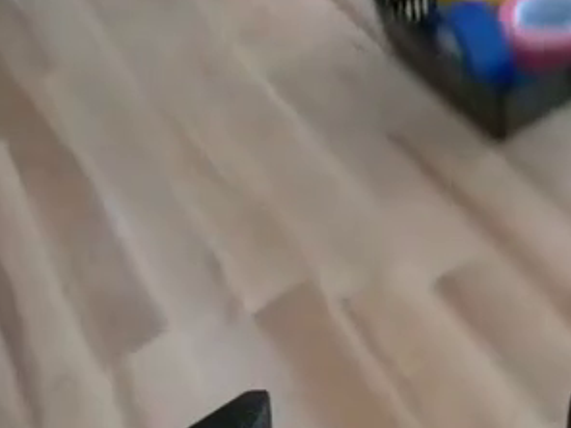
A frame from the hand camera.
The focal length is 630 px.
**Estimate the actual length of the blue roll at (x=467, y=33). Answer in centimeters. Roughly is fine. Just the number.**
5

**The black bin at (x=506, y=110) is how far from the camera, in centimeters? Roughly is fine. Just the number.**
36

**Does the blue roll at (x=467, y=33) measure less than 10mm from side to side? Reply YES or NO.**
NO

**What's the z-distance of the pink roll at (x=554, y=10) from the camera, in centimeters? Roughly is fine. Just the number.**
37

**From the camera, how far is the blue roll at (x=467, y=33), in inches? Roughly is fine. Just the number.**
14

